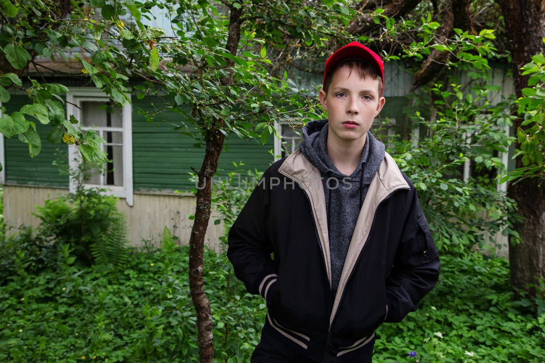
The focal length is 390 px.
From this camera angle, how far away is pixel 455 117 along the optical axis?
13.5ft

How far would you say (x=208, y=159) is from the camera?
8.85 feet

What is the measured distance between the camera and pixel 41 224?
6750 millimetres

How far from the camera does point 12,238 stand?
22.0ft

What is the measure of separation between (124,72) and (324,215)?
164cm

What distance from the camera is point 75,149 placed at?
7.76 m

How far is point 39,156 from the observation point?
26.4ft

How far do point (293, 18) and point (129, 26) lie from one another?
111 centimetres

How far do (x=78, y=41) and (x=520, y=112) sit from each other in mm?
2542

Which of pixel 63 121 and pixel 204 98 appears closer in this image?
pixel 63 121

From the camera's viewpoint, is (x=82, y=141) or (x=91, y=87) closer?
(x=82, y=141)

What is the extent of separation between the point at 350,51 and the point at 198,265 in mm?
1776

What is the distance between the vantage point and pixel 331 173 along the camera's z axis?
5.64 feet

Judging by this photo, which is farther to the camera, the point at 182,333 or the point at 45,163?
the point at 45,163

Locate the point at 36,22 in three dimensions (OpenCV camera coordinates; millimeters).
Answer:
(-1246, -838, 2031)

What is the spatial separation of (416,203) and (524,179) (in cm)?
346

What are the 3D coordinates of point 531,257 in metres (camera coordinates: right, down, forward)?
(3.05, 0.90, 4.53)

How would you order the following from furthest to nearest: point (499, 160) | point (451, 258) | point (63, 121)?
1. point (451, 258)
2. point (499, 160)
3. point (63, 121)

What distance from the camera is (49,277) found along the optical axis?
5844mm

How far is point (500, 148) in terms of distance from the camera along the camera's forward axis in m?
3.97

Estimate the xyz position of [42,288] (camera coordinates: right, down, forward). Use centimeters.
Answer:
(-326, 152, 547)

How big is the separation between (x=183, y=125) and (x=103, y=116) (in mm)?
6091

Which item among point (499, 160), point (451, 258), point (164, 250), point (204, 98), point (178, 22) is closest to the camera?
point (204, 98)
